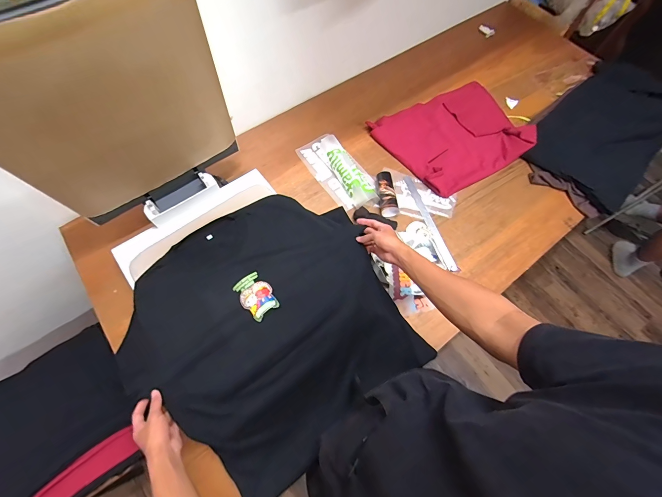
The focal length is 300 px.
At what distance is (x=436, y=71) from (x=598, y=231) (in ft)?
5.165

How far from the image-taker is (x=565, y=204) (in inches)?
37.58

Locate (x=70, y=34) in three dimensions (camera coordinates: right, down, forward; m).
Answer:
(-0.365, -0.299, 0.415)

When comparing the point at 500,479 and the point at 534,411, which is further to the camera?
the point at 534,411

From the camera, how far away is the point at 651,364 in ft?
0.814

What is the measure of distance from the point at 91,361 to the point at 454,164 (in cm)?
139.5

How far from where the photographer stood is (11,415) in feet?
2.887

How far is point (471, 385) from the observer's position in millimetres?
1449

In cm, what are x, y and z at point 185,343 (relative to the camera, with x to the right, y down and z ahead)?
(-31.9, 20.9, 65.1)

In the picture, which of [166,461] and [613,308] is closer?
[166,461]

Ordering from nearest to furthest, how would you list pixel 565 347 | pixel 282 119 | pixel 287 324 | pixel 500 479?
pixel 500 479 → pixel 565 347 → pixel 287 324 → pixel 282 119

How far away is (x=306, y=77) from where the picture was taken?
100.4cm

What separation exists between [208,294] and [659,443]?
2.363ft

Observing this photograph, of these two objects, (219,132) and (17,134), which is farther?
(219,132)

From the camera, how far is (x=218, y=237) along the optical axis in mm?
739

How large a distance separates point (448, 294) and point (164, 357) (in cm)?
58.3

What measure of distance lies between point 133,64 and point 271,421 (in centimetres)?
73.8

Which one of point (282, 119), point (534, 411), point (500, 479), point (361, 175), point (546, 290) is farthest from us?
point (546, 290)

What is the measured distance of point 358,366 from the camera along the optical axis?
724mm

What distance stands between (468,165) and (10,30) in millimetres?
1046

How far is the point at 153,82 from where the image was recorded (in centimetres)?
54.2

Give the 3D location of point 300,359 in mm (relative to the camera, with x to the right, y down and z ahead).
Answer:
(-75, 274, 728)

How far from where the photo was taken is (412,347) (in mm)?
736
